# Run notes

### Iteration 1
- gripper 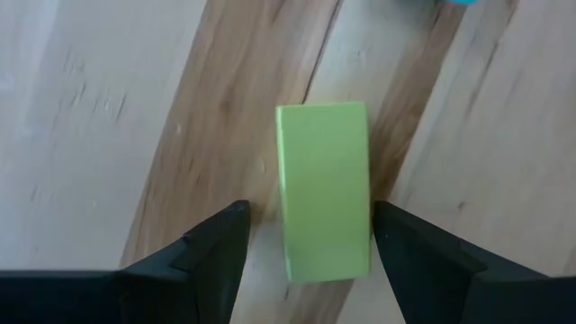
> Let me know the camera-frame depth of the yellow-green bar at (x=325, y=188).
Around 8.9 cm
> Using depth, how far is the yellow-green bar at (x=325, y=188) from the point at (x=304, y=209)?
Around 0.9 cm

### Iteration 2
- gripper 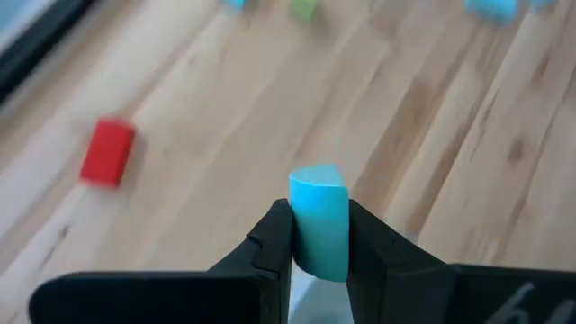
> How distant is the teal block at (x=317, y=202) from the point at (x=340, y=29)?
Around 28.8 cm
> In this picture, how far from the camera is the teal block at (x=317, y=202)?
Around 8.7 cm
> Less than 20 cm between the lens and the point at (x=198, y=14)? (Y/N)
N

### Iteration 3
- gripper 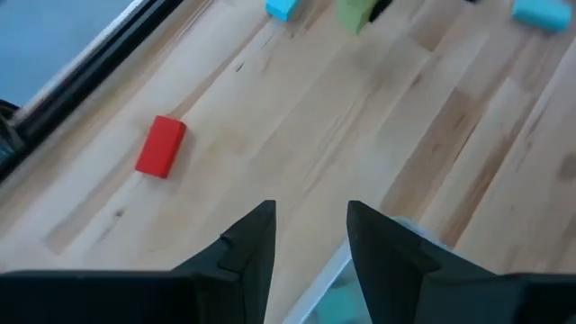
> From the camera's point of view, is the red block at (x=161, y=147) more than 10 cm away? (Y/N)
Y
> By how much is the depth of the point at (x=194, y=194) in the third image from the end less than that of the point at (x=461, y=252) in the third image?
19.3 cm

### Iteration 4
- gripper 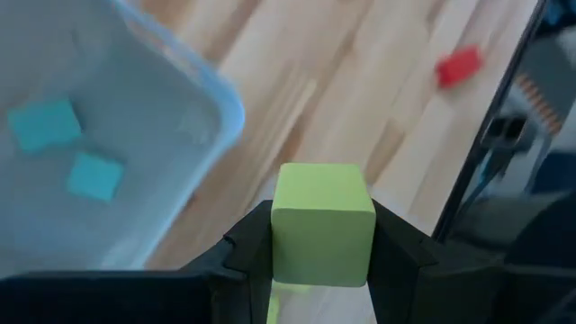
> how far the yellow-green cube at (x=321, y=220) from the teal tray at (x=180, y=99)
Around 20.2 cm
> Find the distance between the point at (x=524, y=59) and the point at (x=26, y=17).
Around 55.6 cm
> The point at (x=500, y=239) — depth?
Around 36.0 cm
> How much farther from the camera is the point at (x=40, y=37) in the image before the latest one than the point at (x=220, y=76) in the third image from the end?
89.9 cm
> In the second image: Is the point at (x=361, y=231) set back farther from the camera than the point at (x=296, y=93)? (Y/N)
N
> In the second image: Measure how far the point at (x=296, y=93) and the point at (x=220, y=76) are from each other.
Around 7.7 cm
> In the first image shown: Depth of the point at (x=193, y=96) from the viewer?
Around 9.2 cm
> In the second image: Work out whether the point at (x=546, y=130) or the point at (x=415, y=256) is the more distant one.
The point at (x=546, y=130)
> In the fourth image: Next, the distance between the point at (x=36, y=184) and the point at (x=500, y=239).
Around 47.8 cm
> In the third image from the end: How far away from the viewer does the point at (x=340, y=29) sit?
Around 32.1 cm
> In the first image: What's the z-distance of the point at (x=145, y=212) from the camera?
Around 9.5 cm
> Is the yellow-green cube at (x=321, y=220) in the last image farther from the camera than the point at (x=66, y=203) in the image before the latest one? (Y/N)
N
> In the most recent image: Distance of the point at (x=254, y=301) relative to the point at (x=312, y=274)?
Around 2.6 cm
